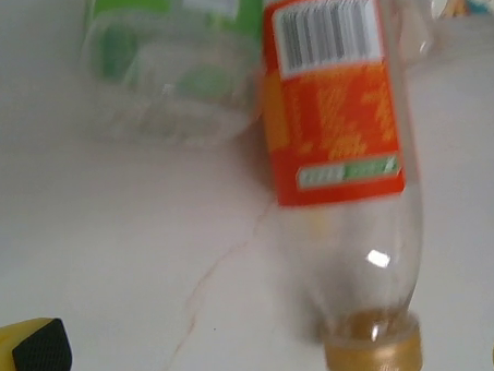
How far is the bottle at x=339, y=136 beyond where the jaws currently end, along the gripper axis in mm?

about 70 mm

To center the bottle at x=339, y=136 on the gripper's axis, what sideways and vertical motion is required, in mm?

right: 21 mm / up: 21 mm

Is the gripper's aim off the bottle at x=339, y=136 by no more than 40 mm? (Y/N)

Y

